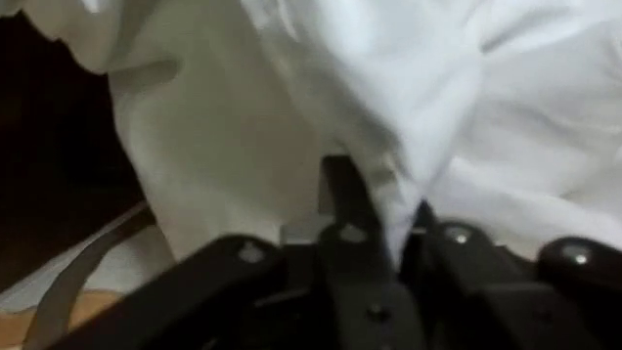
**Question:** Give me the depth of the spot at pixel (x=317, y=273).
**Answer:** 12.5 cm

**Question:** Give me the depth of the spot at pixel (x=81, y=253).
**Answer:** 34.0 cm

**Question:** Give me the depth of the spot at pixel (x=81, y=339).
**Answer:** 9.7 cm

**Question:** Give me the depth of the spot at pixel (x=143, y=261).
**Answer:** 32.0 cm

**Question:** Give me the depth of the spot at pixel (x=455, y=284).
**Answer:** 11.7 cm

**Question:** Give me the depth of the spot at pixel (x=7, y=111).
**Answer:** 41.7 cm

